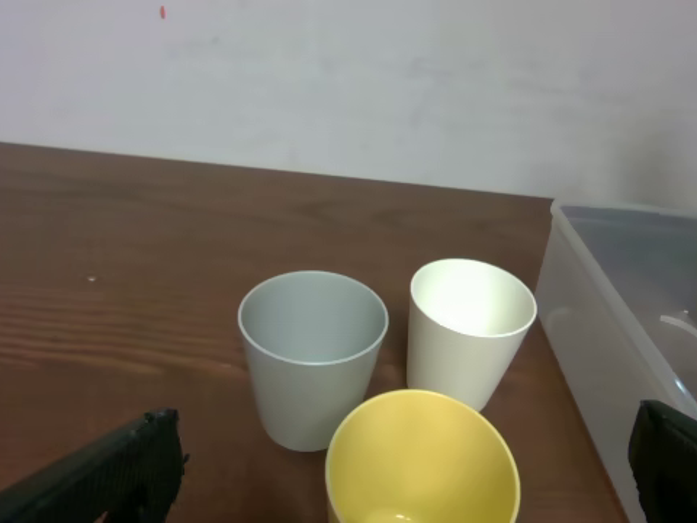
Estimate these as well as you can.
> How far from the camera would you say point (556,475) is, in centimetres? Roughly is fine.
~27 cm
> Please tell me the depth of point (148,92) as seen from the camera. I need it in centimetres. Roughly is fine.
~56 cm
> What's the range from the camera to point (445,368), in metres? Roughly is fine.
~0.27 m
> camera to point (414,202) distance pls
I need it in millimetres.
~566 mm
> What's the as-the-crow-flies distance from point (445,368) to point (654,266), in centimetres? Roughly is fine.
~24 cm
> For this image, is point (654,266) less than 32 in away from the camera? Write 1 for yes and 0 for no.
1
